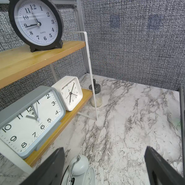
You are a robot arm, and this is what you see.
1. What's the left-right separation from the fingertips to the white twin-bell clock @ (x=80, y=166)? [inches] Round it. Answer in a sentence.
With respect to the gripper tips, the lateral displacement of the white twin-bell clock @ (x=80, y=166) is 2 inches to the left.
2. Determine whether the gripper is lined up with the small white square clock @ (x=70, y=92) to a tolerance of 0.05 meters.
no
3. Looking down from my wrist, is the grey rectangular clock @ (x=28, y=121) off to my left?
yes
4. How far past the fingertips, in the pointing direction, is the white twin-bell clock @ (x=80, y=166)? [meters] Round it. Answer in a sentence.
The forward distance from the fingertips along the tool axis to the white twin-bell clock @ (x=80, y=166) is 0.08 meters.
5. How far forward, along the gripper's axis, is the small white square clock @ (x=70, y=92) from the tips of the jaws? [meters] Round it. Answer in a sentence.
Measured along the approach axis, the fingertips are short of the small white square clock @ (x=70, y=92) by 0.23 meters.
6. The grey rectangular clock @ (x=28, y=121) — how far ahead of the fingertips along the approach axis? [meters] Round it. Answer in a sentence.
For the fingertips to be even with the grey rectangular clock @ (x=28, y=121), the arm must advance 0.12 meters.
